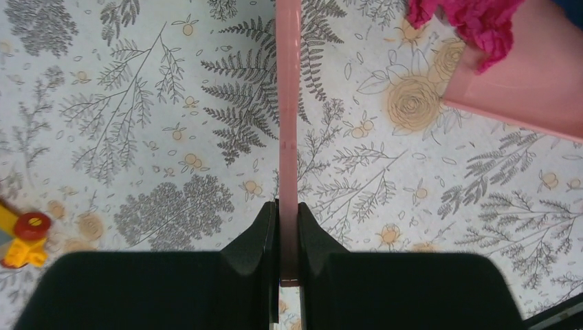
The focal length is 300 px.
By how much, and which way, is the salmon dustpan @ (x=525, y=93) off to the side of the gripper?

Right: 0.178 m.

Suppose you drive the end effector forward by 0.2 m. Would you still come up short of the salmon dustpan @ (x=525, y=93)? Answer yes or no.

No.

